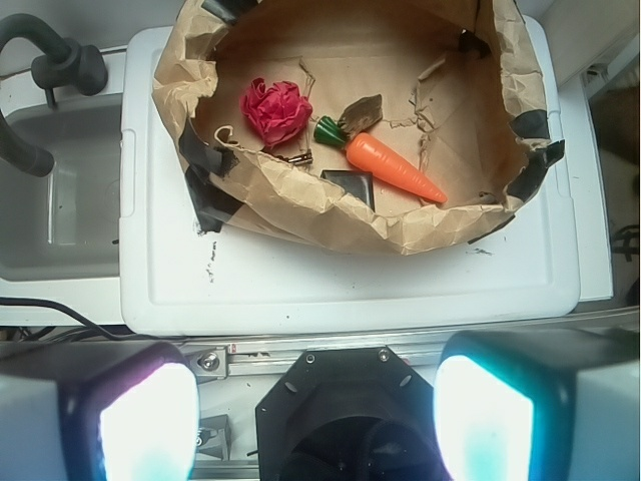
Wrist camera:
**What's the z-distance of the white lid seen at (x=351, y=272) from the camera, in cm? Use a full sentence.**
The white lid seen at (x=351, y=272) lies at roughly 28.9 centimetres from the camera.

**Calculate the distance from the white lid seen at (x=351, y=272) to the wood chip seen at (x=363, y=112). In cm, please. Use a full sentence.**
The white lid seen at (x=351, y=272) and the wood chip seen at (x=363, y=112) are 13.8 centimetres apart.

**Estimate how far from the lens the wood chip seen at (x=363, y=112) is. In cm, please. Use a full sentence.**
The range from the camera to the wood chip seen at (x=363, y=112) is 28.1 centimetres.

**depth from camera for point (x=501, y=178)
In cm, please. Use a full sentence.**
Point (x=501, y=178) appears at a camera distance of 27.3 centimetres.

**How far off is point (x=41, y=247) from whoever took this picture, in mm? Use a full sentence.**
Point (x=41, y=247) is at a depth of 298 millimetres.

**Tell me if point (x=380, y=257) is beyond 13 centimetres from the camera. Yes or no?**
yes

